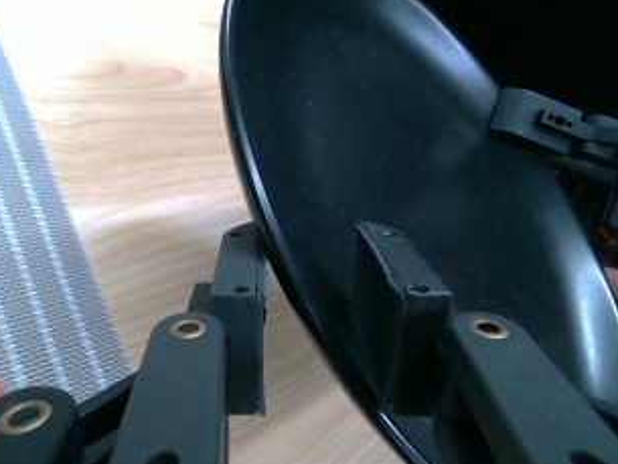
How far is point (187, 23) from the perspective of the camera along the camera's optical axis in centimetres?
32.0

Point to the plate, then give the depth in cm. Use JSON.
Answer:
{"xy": [408, 144], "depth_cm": 20.6}

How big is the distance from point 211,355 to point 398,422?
0.049m

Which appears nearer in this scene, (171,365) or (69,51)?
(171,365)

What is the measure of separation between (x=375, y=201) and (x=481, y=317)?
10.6cm

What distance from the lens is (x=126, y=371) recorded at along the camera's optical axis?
17.0 centimetres

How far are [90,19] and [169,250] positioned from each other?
0.522ft

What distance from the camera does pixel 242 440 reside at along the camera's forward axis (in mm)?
188

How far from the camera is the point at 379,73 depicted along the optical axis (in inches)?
8.28

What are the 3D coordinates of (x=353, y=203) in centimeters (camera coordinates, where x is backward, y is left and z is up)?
(-17.0, -1.7, 1.1)

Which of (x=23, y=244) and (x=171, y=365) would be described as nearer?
(x=171, y=365)

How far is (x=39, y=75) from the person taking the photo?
0.213 m

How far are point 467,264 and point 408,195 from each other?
3.8 centimetres

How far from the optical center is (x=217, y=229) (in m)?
0.239

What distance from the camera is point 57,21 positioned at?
23.9 centimetres

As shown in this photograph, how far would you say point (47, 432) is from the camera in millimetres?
51

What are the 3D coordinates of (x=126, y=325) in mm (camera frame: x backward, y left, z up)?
(-179, 77, -39)

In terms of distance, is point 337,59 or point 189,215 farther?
point 189,215
